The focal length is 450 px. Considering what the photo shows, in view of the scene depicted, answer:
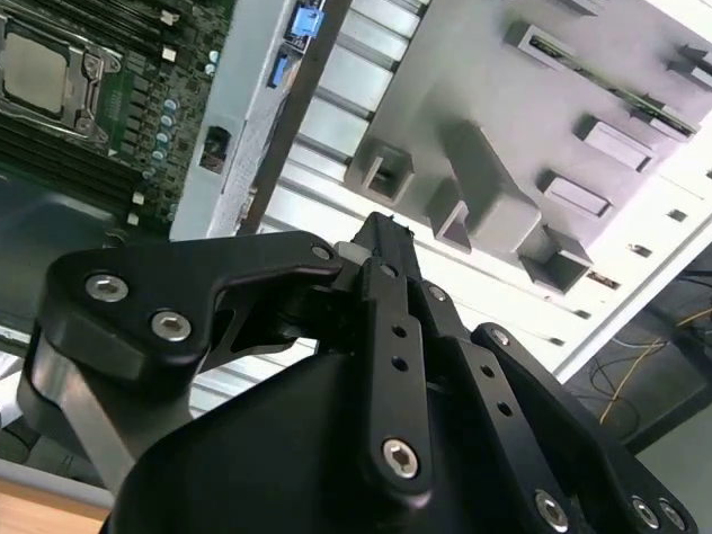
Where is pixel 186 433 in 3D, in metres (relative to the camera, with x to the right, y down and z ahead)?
(-0.024, 0.024, 0.063)

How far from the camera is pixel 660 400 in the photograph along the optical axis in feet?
5.34

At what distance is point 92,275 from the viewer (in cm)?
7.5

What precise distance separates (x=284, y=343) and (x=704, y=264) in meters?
1.58

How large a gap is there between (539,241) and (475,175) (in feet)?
0.50

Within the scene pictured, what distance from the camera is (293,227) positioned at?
0.39m

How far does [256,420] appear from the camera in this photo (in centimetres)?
6.9

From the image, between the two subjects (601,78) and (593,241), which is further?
(593,241)

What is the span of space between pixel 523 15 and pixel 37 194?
38.7 cm

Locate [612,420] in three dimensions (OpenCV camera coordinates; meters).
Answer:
(0.978, 0.587, 1.699)

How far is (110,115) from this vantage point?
325 millimetres

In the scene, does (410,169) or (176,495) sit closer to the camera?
(176,495)

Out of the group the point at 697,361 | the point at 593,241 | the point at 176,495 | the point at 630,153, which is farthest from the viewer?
the point at 697,361

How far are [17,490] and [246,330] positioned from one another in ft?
3.39

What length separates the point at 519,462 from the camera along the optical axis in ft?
0.24

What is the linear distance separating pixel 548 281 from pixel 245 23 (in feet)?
1.01

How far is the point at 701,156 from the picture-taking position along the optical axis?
13.74 inches

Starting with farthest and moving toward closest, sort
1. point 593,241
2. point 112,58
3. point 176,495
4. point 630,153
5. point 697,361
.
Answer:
point 697,361, point 593,241, point 630,153, point 112,58, point 176,495

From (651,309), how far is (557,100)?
1350 millimetres

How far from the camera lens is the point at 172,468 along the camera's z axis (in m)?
0.06

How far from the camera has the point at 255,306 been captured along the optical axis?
0.11 metres

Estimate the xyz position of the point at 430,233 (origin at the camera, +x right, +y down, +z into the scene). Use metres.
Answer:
(0.066, -0.029, 0.393)

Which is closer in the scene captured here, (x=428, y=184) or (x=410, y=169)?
(x=410, y=169)
